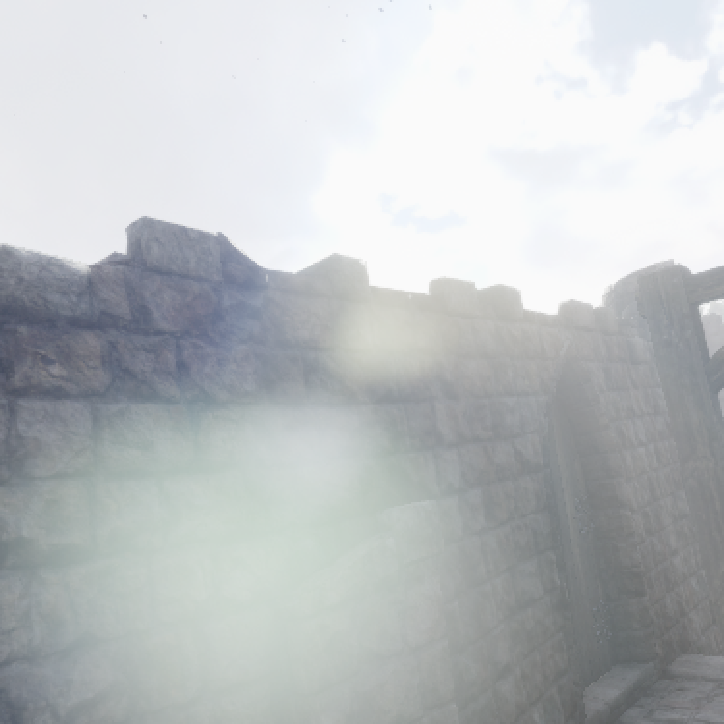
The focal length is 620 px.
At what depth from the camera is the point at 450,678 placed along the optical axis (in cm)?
440

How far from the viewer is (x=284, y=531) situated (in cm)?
397

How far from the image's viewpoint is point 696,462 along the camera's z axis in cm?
425

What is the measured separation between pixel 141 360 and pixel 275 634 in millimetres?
1849

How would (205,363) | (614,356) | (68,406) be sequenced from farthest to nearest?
1. (614,356)
2. (205,363)
3. (68,406)

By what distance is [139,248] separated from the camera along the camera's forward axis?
12.4 feet

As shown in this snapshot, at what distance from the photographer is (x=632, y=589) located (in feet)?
26.0

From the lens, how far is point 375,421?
15.7ft

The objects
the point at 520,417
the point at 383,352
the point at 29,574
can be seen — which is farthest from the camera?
the point at 520,417

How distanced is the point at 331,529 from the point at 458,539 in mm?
1545

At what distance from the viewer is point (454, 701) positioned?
172 inches

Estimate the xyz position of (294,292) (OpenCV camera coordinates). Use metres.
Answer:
(-0.50, -0.50, 4.54)

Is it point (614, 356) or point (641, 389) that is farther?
point (641, 389)

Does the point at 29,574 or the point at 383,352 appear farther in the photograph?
the point at 383,352

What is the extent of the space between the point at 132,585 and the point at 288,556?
107 cm

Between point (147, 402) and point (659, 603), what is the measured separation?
779 cm

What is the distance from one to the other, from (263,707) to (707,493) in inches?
126

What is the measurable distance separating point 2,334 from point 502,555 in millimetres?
4647

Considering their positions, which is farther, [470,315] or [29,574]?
[470,315]

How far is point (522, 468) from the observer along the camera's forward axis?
21.1 ft

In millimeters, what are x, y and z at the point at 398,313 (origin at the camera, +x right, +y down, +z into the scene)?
(312, -403, 5347)

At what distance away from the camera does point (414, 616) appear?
14.0 ft

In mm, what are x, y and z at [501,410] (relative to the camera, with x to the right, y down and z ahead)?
(1417, 508, 6331)
